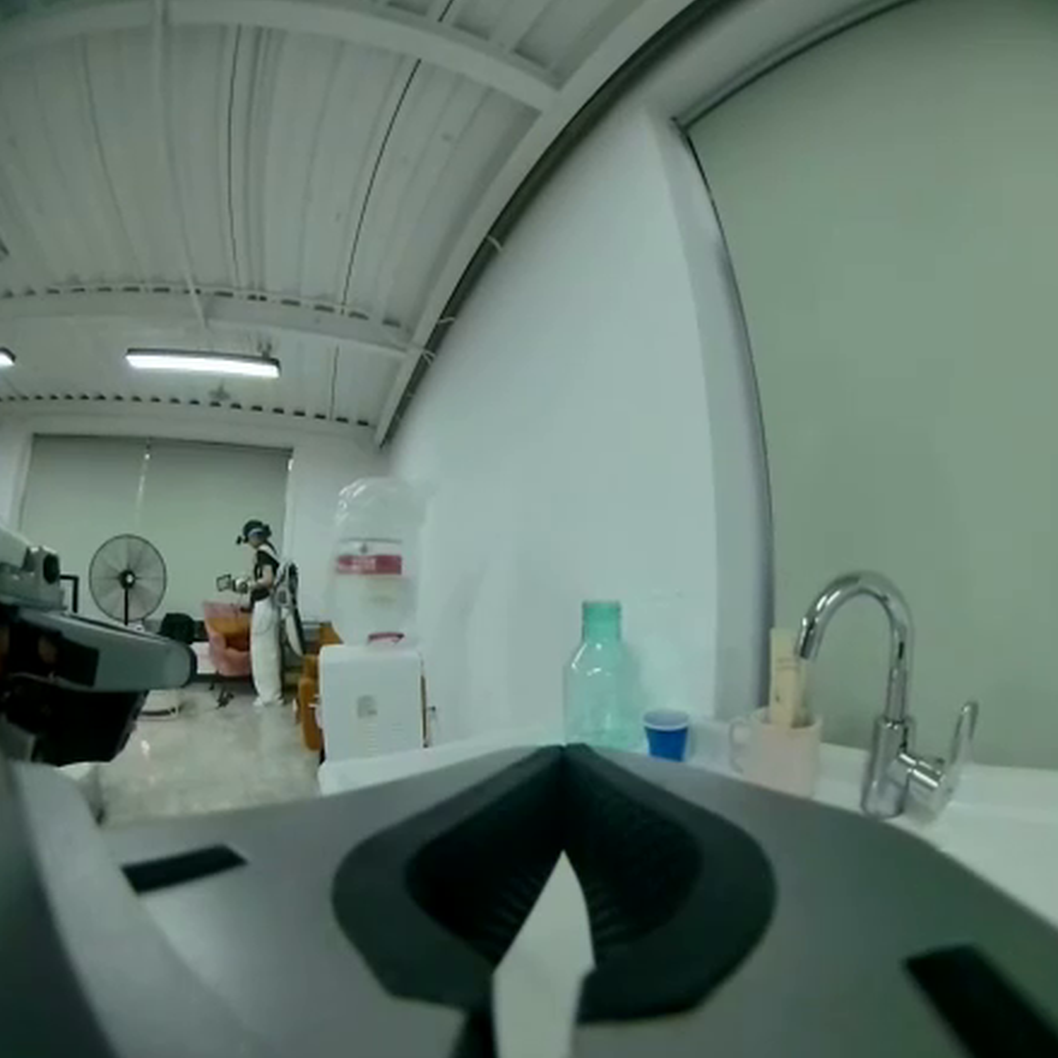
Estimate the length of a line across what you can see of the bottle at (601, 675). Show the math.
True size ≈ 11.4 cm
Opposite edges: (563, 675), (636, 675)
Size in the image = 636 − 563 = 73 px
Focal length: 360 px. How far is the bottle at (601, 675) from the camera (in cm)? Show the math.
Depth = focal length × true size / size in the image = 360 × 11.4 / 73 = 56.2 cm
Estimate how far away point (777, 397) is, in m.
0.592
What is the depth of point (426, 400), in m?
2.390
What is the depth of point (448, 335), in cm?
210.8
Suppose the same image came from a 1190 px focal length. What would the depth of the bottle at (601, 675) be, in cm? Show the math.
Depth = focal length × true size / size in the image = 1190 × 11.4 / 73 = 185.8 cm
